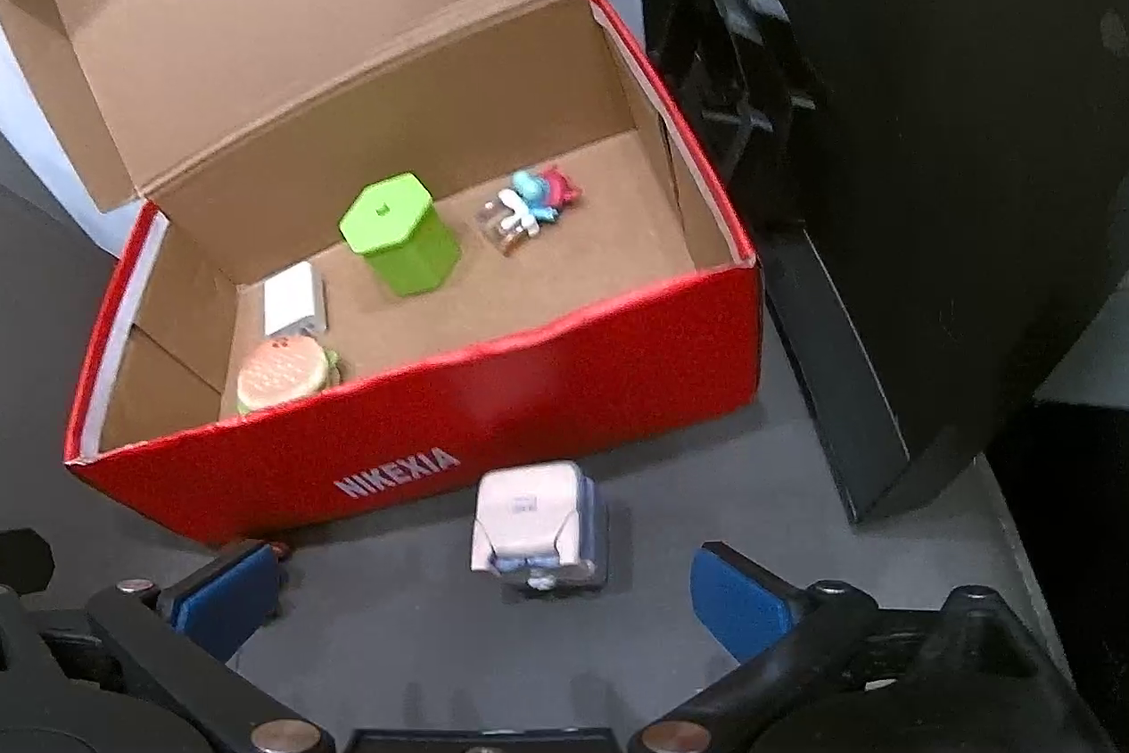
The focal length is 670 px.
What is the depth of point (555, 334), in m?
0.206
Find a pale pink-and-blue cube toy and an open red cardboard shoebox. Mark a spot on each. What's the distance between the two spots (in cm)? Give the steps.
Pale pink-and-blue cube toy: at (534, 528), depth ~ 23.3 cm
Open red cardboard shoebox: at (553, 377), depth ~ 22.5 cm
Difference across the image ~ 5.4 cm
Depth difference = 23.3 - 22.5 = 0.8 cm
Distance = sqrt(difference across the image**2 + depth difference**2) = sqrt(5.4**2 + 0.8**2) = 5.5 cm
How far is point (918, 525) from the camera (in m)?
0.213
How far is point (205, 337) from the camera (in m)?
0.395
